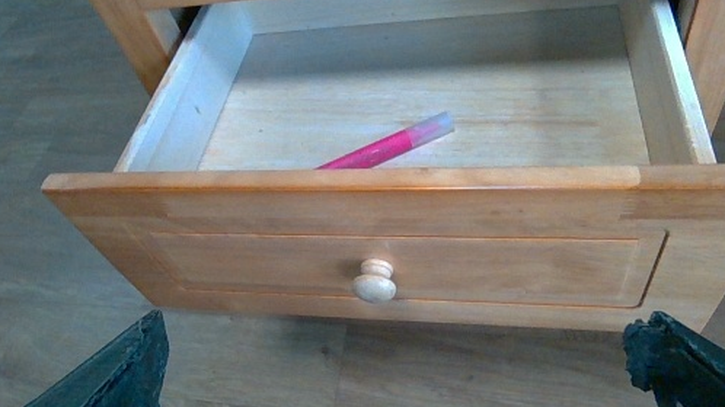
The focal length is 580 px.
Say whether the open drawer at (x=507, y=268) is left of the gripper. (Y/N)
N
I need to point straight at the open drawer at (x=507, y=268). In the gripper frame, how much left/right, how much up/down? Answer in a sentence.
It's 7.8 centimeters right and 12.0 centimeters down.
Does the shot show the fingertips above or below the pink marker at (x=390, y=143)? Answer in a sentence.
In the shot, the fingertips are below the pink marker at (x=390, y=143).
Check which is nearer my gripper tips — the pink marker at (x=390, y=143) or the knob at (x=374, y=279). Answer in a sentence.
My pick is the knob.
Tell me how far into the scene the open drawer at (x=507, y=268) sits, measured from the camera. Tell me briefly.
Maybe 31.2 centimeters.
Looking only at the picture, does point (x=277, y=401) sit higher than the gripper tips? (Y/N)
N.
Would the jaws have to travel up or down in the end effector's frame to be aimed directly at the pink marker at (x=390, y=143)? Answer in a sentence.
Shift down.
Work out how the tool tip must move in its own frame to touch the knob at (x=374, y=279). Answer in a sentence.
It's 0.7 centimeters right, 12.9 centimeters down and 17.6 centimeters forward in the gripper's frame.
